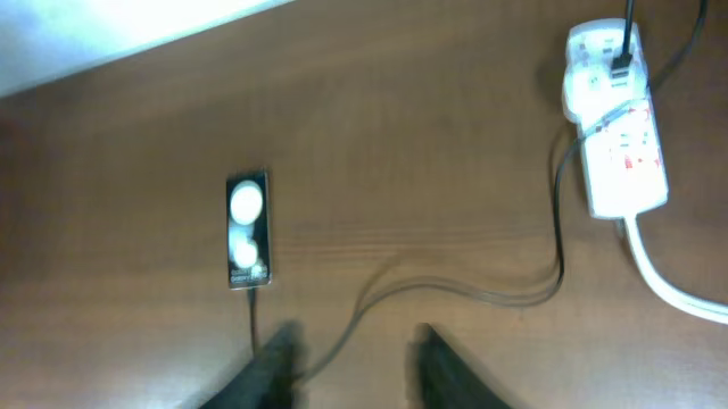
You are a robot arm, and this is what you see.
Operator: How far is the white plug adapter seen at (626, 177) in front of your fingers, counting only the direction they point?
1. 459 mm
2. 767 mm
3. 275 mm
Robot: 3. 275 mm
Operator: What is the lateral distance, with direction, from the gripper tips to the white plug adapter seen at (626, 177)?
1. 264 mm left
2. 264 mm right
Robot: 2. 264 mm right
